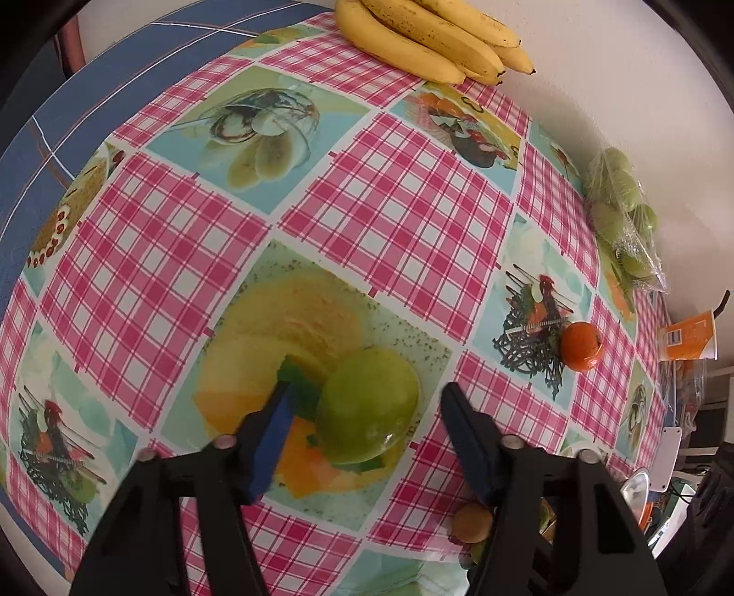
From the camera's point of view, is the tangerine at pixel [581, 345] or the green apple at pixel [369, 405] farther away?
The tangerine.

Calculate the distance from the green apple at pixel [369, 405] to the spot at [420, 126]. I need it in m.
Approx. 0.193 metres.

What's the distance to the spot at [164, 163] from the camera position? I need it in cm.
Approx. 12.0 centimetres.

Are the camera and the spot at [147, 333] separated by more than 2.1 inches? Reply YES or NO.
YES.

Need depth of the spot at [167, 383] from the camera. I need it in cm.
Approx. 10.6 centimetres.

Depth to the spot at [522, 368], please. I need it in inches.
Approx. 6.4 inches.

